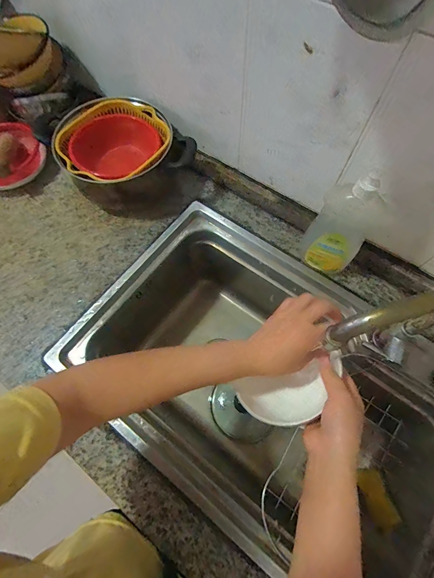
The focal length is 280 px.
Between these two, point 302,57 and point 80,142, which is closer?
point 302,57

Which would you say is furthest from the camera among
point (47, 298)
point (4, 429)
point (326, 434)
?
point (47, 298)

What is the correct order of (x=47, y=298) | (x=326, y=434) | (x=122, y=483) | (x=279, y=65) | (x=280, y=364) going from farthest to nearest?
(x=47, y=298), (x=122, y=483), (x=279, y=65), (x=280, y=364), (x=326, y=434)

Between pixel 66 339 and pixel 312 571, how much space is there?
0.49 metres

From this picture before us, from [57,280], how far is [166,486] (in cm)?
44.3

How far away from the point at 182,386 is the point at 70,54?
2.598ft

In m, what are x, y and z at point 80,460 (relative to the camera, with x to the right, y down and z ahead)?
(-0.219, 0.276, 0.460)

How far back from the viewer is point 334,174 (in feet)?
1.58

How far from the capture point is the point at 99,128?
24.60 inches

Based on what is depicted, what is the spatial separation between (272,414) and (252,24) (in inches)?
20.71

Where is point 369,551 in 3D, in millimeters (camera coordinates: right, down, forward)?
(242, 416, 451)

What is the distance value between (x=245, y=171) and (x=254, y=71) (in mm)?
194

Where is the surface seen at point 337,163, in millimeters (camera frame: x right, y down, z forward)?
(195, -204, 463)

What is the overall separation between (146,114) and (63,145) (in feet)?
0.60

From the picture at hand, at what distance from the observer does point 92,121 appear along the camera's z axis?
61.5 cm

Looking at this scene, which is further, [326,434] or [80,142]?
[80,142]

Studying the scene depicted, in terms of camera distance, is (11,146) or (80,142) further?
(11,146)

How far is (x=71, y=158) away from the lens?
0.57m

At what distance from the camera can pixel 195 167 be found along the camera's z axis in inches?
25.89

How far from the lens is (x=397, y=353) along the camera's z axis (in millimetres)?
453

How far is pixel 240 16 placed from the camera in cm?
38.6

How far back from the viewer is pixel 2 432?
21.7 centimetres

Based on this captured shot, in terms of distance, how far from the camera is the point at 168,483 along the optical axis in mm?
447
